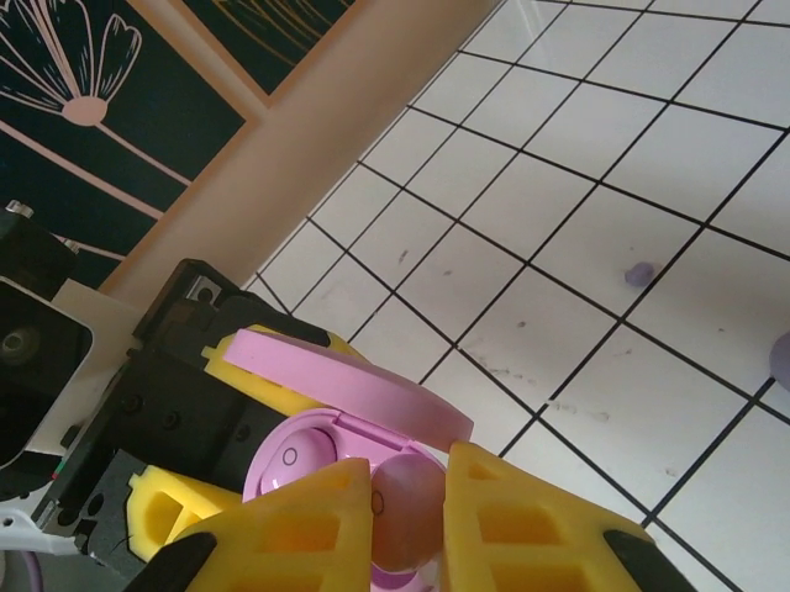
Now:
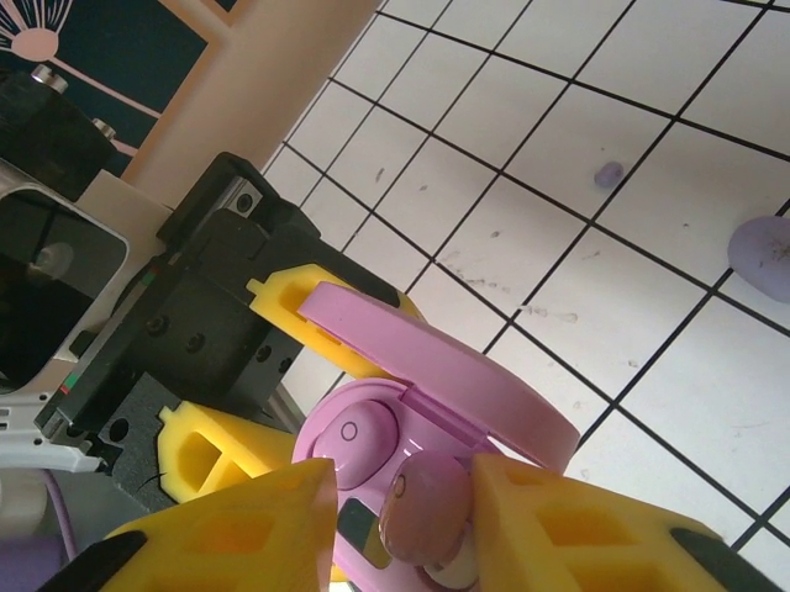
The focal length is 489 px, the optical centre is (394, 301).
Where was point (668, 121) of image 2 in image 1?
[697, 227]
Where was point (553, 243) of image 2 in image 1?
[582, 338]
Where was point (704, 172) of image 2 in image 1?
[737, 278]
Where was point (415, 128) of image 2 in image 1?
[441, 215]
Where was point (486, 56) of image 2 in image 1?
[514, 153]
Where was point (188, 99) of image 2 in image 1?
[219, 170]
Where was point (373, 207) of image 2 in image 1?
[395, 288]
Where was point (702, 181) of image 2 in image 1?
[736, 288]
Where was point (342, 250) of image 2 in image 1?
[360, 329]
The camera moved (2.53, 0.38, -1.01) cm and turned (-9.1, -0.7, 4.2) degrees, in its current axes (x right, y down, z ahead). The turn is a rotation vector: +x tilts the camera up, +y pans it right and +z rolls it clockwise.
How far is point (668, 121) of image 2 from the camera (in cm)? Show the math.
Match in image 1: (697, 227)
Lens distortion: small
With the camera's turn undone = (697, 227) rotated by (9.1, 0.7, -4.2) degrees = (709, 120)
Shift in x = 709 - 668 = 41 px
Pixels from centre = 709 - 394 = 315 px
Depth = (focal length × move right - pixels from centre × move ahead) / shift = (489 × 2.53 - 315 × (-1.01)) / 41 = (1237.17 - (-318.15)) / 41 = 1555.32 / 41 = 37.9 cm
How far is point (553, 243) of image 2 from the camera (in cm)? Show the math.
Match in image 1: (582, 338)
Lens distortion: small
With the camera's turn undone = (582, 338) rotated by (9.1, 0.7, -4.2) degrees = (589, 246)
Shift in x = 589 - 553 = 36 px
Pixels from centre = 589 - 394 = 195 px
Depth = (focal length × move right - pixels from centre × move ahead) / shift = (489 × 2.53 - 195 × (-1.01)) / 36 = (1237.17 - (-196.95)) / 36 = 1434.12 / 36 = 39.8 cm
